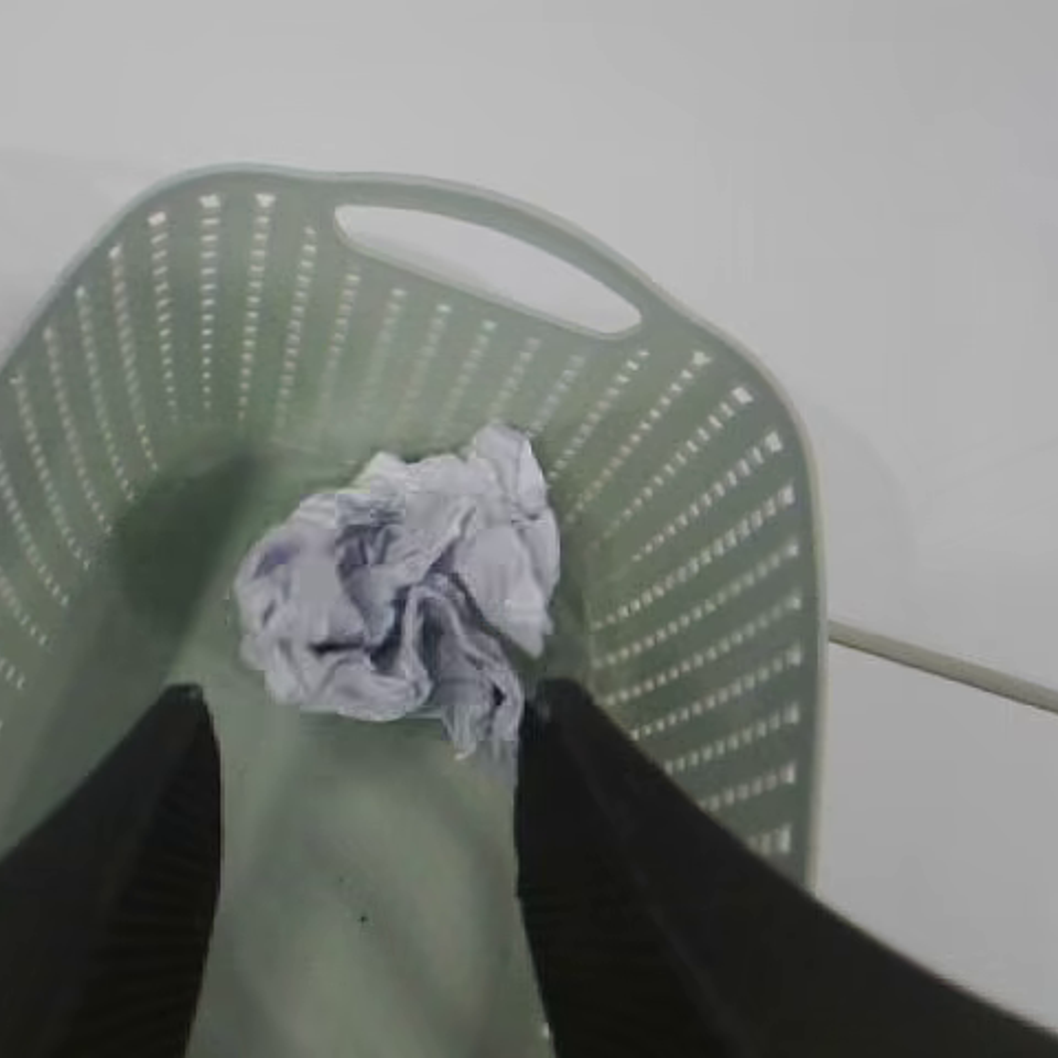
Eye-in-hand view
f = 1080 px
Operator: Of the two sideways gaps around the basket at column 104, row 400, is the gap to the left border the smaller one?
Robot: yes
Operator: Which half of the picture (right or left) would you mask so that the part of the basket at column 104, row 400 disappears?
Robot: left
